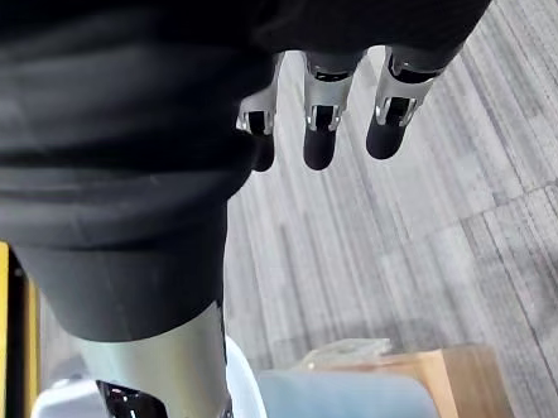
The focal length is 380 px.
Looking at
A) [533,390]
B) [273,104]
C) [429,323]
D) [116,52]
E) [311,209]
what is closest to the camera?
[116,52]

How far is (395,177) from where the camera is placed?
27.87 inches

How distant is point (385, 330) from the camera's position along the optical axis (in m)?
0.659

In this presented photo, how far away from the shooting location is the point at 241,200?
0.972 metres

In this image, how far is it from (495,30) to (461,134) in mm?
165

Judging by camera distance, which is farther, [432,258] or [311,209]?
[311,209]

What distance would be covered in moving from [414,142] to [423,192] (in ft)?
0.309

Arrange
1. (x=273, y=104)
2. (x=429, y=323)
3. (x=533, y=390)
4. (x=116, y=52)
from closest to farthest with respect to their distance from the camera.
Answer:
(x=116, y=52)
(x=273, y=104)
(x=533, y=390)
(x=429, y=323)

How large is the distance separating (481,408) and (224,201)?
589 millimetres

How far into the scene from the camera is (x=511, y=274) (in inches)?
21.89

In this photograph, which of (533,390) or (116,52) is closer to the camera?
(116,52)

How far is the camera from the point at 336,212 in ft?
2.557

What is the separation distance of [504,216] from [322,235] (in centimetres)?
32.2

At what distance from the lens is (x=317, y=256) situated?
78.6 centimetres

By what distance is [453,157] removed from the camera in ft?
2.125

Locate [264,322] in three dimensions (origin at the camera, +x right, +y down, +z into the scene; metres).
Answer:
(-0.031, 0.258, 0.845)

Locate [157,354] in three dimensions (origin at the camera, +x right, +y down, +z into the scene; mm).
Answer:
(-19, 23, 59)

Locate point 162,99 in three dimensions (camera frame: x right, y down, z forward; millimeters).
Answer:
(-13, -12, 45)

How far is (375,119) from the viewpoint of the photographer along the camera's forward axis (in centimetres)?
15.5

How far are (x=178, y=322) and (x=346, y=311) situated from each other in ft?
2.283

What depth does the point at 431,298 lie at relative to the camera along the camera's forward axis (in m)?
0.620

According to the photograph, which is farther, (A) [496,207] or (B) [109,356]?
(A) [496,207]

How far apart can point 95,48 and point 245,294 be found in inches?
35.10
